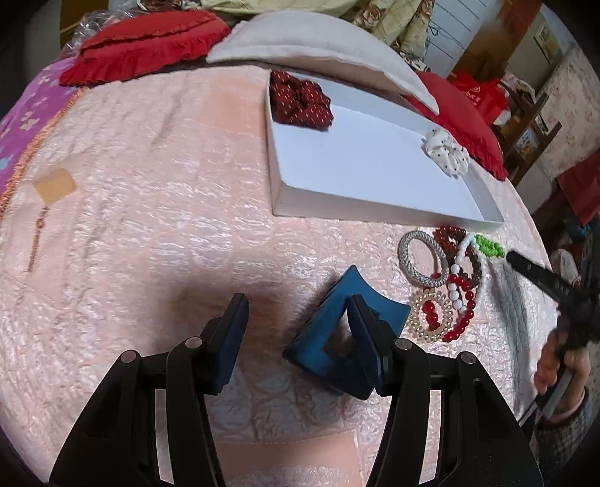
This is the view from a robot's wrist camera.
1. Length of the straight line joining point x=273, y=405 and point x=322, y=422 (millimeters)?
32 mm
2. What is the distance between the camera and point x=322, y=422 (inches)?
Somewhere near 4.2 in.
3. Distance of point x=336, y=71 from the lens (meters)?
Close to 0.311 m.
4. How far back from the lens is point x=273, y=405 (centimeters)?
That's 10.6 cm.
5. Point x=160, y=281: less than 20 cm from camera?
yep
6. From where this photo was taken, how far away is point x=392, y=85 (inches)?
I'd say 12.4 in.
